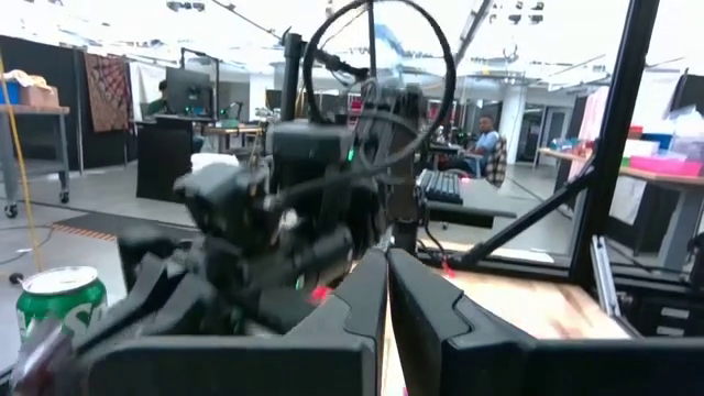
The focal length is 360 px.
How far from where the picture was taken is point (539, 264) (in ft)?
2.491

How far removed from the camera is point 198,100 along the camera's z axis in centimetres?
424.2

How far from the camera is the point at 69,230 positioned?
3075 mm

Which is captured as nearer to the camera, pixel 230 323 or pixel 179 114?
pixel 230 323

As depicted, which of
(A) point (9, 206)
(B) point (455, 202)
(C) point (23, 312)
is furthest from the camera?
(A) point (9, 206)

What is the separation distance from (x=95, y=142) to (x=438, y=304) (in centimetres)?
595.6

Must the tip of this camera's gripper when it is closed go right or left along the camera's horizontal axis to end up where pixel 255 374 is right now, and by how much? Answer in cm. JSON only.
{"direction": "left", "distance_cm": 2.0}

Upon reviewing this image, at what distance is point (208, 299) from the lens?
18.4 cm

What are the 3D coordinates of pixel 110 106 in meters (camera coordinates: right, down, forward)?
(-3.431, -1.337, 4.952)

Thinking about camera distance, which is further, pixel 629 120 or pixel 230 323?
pixel 629 120

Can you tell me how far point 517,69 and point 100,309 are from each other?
201.62 inches

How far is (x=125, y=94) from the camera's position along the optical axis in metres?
5.159

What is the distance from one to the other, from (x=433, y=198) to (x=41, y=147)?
4386 mm

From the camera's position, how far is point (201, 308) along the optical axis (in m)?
0.183

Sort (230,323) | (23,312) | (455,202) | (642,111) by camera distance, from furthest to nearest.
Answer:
(642,111) > (455,202) > (23,312) > (230,323)

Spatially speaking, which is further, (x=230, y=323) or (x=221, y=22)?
(x=221, y=22)

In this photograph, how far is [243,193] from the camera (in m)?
0.200

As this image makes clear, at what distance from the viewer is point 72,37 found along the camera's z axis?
4.714 meters

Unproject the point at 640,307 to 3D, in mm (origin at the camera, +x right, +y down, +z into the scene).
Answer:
(559, 207, 690)

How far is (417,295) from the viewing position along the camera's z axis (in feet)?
0.245

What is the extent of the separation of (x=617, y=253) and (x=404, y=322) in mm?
4079

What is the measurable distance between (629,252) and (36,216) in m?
5.587

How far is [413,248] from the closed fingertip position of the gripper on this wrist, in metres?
0.675

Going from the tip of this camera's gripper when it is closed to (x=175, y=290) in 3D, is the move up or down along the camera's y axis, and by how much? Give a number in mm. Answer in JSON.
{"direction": "down", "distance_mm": 30}

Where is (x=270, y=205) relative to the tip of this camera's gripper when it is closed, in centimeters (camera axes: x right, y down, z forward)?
(-6.1, -1.7, 10.3)

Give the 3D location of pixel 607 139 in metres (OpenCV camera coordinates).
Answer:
(0.462, -0.114, 0.645)

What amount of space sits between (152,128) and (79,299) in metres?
4.198
